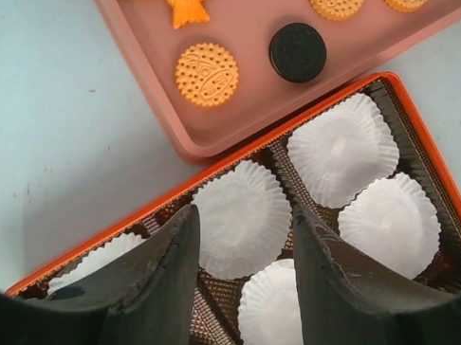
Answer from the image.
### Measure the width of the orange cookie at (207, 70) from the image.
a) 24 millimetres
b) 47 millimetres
b

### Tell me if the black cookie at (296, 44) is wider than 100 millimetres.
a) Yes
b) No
b

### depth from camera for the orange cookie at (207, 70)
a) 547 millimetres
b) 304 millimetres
b

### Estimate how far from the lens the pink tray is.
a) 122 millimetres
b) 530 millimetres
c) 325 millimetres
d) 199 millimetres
c

